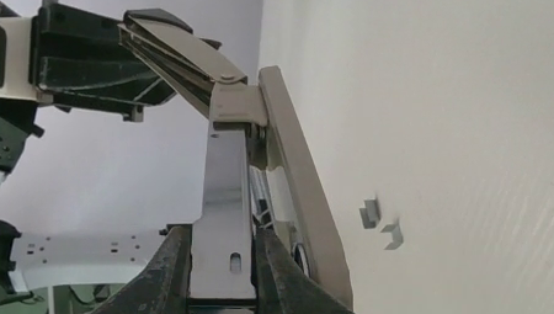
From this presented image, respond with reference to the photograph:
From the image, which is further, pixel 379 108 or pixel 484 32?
pixel 379 108

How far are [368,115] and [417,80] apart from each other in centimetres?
7.7

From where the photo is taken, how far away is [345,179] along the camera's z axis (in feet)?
1.447

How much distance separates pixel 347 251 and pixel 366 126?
11.0 cm

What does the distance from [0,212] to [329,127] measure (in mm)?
768

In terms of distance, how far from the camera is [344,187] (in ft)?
1.463

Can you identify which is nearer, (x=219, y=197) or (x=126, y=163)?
(x=219, y=197)

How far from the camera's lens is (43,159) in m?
0.922

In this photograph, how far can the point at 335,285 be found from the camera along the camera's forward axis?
5.36 inches

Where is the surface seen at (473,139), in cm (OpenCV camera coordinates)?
(9.2, -0.8, 25.9)

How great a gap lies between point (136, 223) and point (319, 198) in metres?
0.937

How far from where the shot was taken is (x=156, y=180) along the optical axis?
0.994m

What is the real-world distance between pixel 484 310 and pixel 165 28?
0.230 meters

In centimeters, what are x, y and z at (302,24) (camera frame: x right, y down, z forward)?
(2.5, -13.8, 56.1)

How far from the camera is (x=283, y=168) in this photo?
172mm

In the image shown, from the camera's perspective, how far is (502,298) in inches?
9.36

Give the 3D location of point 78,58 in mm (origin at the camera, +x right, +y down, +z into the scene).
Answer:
(-140, -69, 362)

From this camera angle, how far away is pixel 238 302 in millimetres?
110

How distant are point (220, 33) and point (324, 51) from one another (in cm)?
40.0

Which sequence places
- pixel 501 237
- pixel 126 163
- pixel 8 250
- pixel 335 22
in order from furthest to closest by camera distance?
pixel 126 163, pixel 8 250, pixel 335 22, pixel 501 237

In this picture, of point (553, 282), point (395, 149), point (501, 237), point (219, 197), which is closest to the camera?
point (219, 197)

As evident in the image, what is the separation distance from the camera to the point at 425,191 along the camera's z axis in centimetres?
30.5
